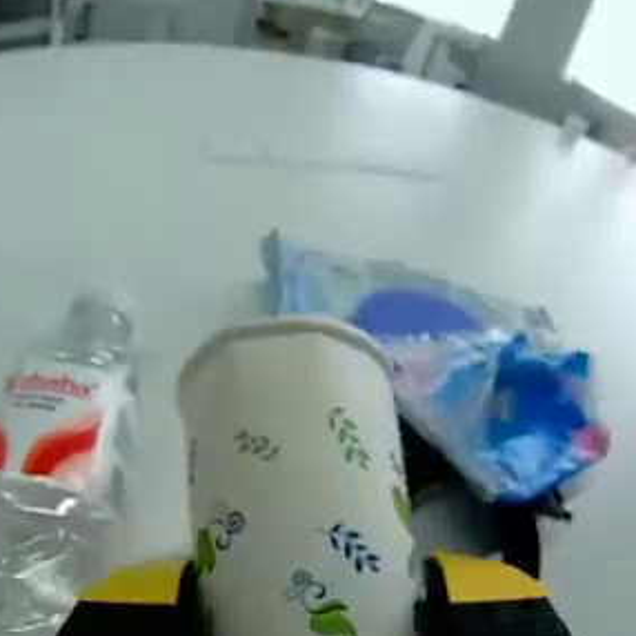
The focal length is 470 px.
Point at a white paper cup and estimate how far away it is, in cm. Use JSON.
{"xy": [303, 545], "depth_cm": 8.5}
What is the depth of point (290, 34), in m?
2.91
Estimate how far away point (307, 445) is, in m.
0.09
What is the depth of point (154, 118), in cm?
45.9
